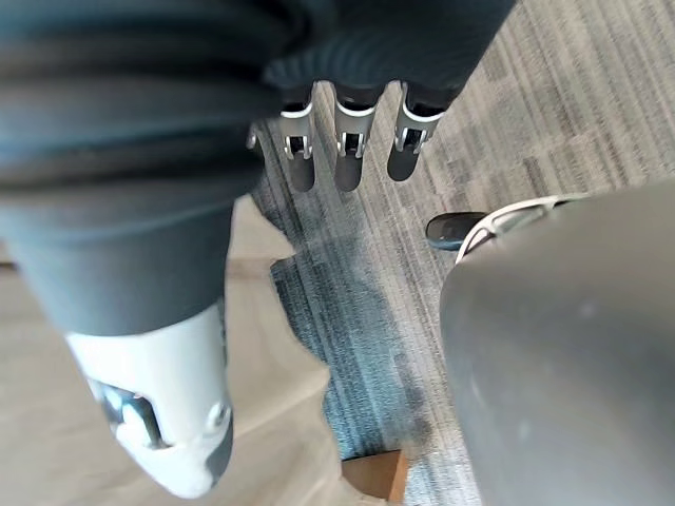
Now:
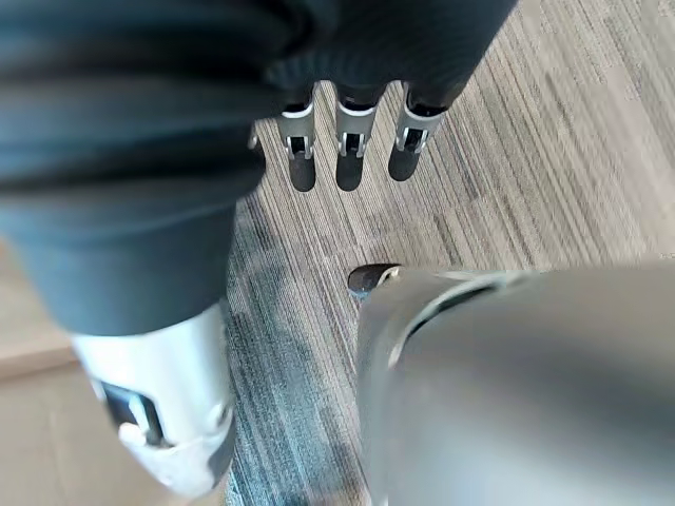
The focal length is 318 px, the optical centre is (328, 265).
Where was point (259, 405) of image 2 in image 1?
[338, 348]
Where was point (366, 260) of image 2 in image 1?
[445, 209]
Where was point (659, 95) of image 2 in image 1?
out of view
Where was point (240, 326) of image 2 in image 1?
[321, 275]
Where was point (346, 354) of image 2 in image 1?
[421, 304]
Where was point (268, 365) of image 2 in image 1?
[346, 312]
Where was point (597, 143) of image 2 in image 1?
out of view
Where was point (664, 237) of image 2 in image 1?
out of view
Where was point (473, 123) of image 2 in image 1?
[572, 53]
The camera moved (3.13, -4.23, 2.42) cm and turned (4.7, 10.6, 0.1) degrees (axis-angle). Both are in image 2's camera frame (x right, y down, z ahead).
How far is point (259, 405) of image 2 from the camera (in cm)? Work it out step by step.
In image 1: (338, 348)
Lens distortion: small
Corrected for the turn = (338, 348) rotated by (-4.7, -10.6, -0.1) degrees = (278, 378)
Disparity in y = 378 - 405 = -27 px
Pixels from centre = 378 - 265 = 113 px
Depth = (focal length × move down - pixels from centre × move ahead) / disparity = (318 × (-4.23) - 113 × 2.42) / (-27) = (-1345.14 - 273.46) / (-27) = -1618.6 / (-27) = 59.9 cm
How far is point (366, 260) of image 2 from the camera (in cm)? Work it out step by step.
In image 1: (445, 209)
Lens distortion: small
Corrected for the turn = (445, 209) rotated by (-4.7, -10.6, -0.1) degrees = (381, 238)
Disparity in y = 238 - 260 = -22 px
Pixels from centre = 238 - 265 = -27 px
Depth = (focal length × move down - pixels from centre × move ahead) / disparity = (318 × (-4.23) - (-27) × 2.42) / (-22) = (-1345.14 - (-65.34)) / (-22) = -1279.8 / (-22) = 58.2 cm
